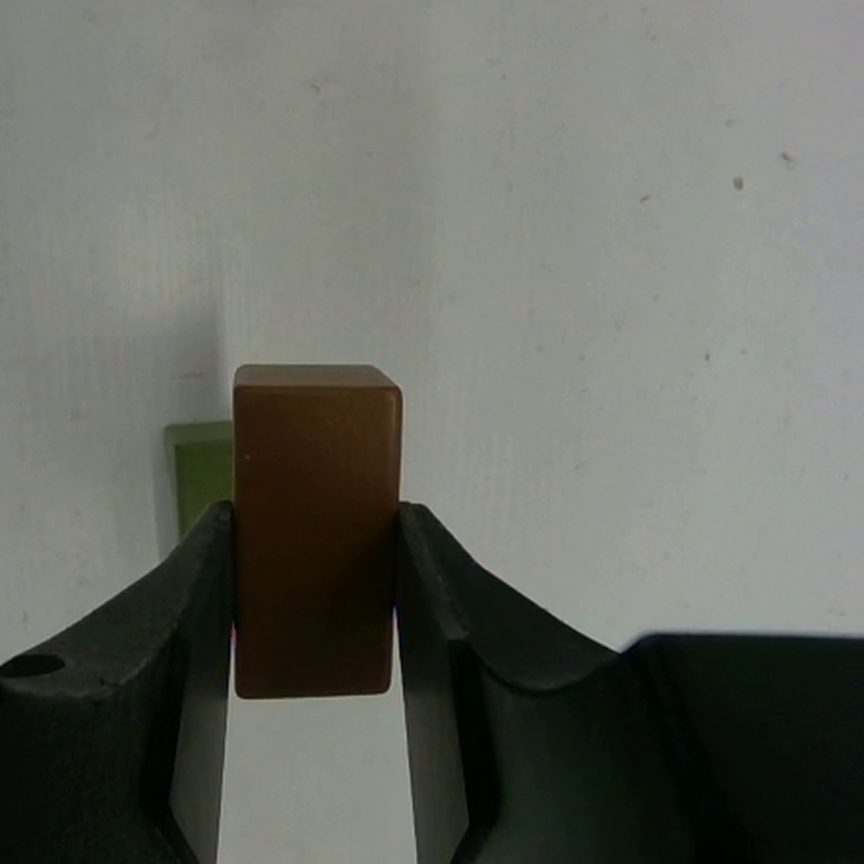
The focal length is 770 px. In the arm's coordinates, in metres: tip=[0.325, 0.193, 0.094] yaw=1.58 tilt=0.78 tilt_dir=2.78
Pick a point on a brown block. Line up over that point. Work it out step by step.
Brown block: pixel (314, 516)
Where the gripper would land: (322, 502)
Offset right in the image ~ -0.005 m
Offset up in the image ~ 0.000 m
Image right, in the arm's axes = (cos(yaw), sin(yaw)) = (cos(1.58), sin(1.58)) = (-0.009, 1.000)
Image up, in the arm's axes = (-sin(yaw), cos(yaw)) = (-1.000, -0.009)
Move = offset right * image right + offset up * image up = -0.005 * (-0.009, 1.000) + 0.000 * (-1.000, -0.009) = (0.000, -0.005) m
Target = tip + move = (0.325, 0.193) + (0.000, -0.005) = (0.325, 0.188) m
Distance to move = sqrt(0.000**2 + (-0.005)**2) = 0.005 m
Lined up before the move (within 0.02 m)? 0.005 < 0.02, so yes
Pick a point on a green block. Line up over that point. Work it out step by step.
Green block: pixel (196, 477)
Where the gripper would land: (322, 502)
Offset right in the image ~ -0.008 m
Offset up in the image ~ -0.018 m (measured parallel to the ground, though from here the point appears above the landing spot)
Image right, in the arm's axes = (cos(yaw), sin(yaw)) = (cos(1.58), sin(1.58)) = (-0.009, 1.000)
Image up, in the arm's axes = (-sin(yaw), cos(yaw)) = (-1.000, -0.009)
Move = offset right * image right + offset up * image up = -0.008 * (-0.009, 1.000) + (-0.018) * (-1.000, -0.009) = (0.018, -0.008) m
Target = tip + move = (0.325, 0.193) + (0.018, -0.008) = (0.343, 0.185) m
Distance to move = sqrt(0.018**2 + (-0.008)**2) = 0.01970 m
Lined up before the move (within 0.02 m)? 0.01970 < 0.02, so yes
